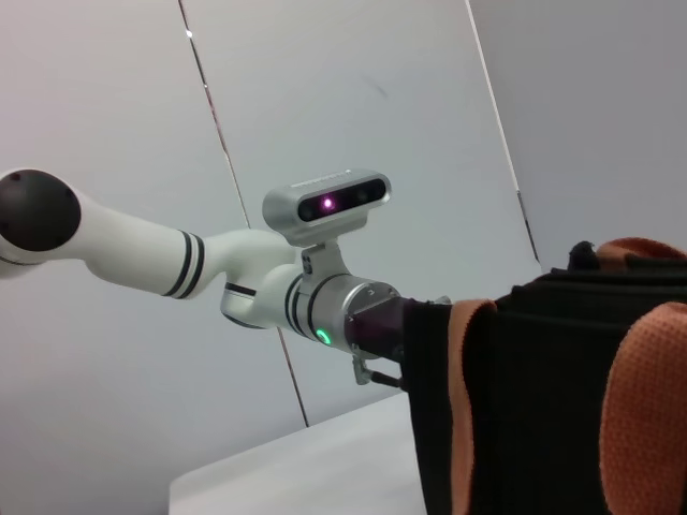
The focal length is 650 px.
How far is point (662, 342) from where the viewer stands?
0.208m

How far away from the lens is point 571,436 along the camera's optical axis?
27.5 centimetres

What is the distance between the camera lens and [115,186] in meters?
0.877

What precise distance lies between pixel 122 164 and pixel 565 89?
60.2 centimetres

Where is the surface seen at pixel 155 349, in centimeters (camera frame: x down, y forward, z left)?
(12.2, 88.4, 26.5)

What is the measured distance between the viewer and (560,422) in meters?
0.279

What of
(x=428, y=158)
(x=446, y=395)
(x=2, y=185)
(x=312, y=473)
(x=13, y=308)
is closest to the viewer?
(x=446, y=395)

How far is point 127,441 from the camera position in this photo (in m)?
0.874

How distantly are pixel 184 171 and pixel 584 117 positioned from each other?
0.542m

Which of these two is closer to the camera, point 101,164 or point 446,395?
point 446,395

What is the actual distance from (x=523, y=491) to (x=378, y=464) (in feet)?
1.359

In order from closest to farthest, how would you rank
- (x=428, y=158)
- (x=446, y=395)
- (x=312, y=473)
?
(x=446, y=395) → (x=312, y=473) → (x=428, y=158)

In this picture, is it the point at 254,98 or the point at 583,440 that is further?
the point at 254,98

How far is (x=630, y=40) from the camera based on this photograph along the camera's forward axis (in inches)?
30.08

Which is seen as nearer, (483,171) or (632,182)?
(632,182)

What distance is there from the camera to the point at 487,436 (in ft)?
1.038

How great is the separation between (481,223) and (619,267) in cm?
69.1

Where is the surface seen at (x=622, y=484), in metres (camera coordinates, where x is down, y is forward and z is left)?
(0.075, 0.217, -0.090)

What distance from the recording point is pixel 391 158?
38.15 inches

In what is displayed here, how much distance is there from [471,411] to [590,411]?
0.218ft

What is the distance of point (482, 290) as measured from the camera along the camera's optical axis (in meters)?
1.001

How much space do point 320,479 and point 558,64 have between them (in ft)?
2.006

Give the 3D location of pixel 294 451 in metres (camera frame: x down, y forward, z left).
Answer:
(0.243, 0.823, 0.071)
